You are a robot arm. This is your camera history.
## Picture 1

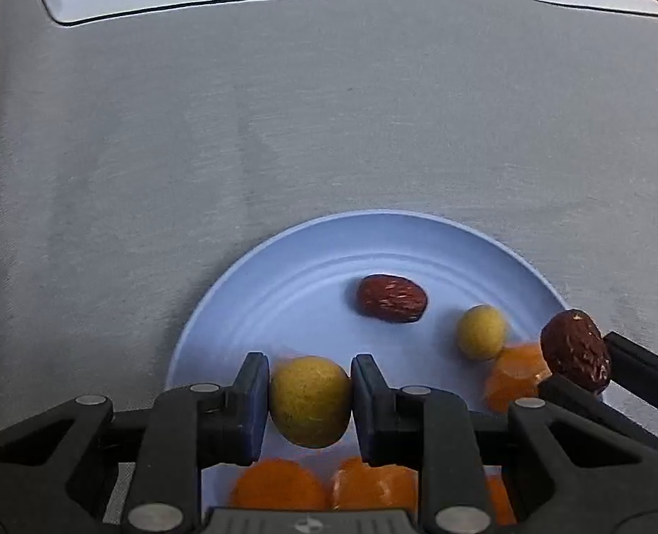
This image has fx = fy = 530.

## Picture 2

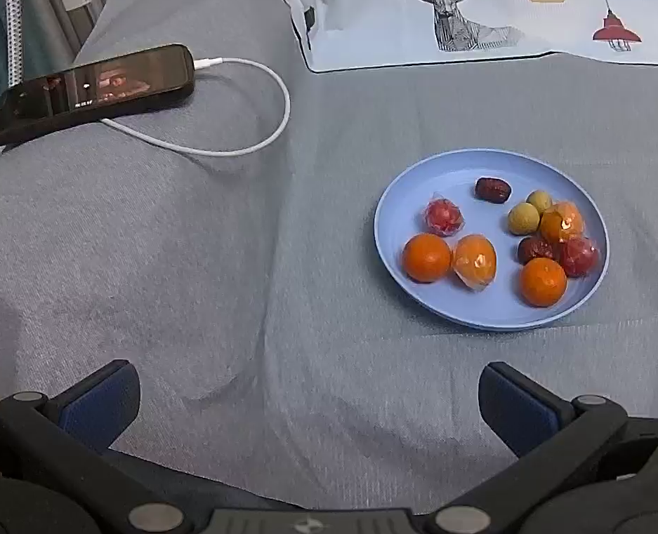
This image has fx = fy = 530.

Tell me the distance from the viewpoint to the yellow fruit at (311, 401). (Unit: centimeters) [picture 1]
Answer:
12.9cm
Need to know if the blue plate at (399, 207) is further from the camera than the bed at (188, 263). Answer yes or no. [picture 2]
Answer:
yes
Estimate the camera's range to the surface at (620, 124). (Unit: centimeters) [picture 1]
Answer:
33.9cm
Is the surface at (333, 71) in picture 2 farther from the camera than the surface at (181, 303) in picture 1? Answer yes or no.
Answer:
yes
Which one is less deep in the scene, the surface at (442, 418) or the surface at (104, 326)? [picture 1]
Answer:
the surface at (442, 418)
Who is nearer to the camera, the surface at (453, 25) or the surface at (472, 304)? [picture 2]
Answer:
the surface at (472, 304)
